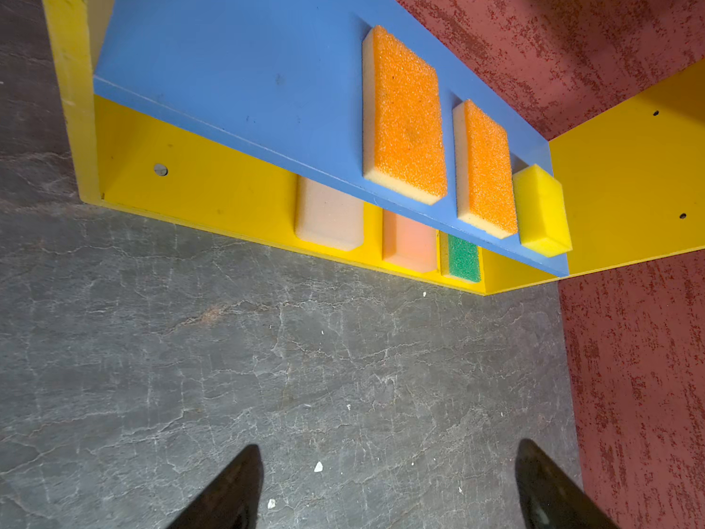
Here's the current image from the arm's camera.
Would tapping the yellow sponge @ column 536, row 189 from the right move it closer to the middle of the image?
yes
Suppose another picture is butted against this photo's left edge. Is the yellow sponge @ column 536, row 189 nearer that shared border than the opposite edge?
no
